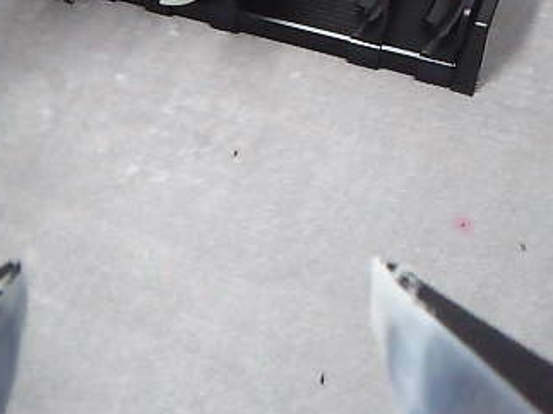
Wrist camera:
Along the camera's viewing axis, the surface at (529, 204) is 50.4cm out.
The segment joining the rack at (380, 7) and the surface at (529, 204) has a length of 16.6cm.
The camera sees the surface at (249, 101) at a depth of 55.6cm.
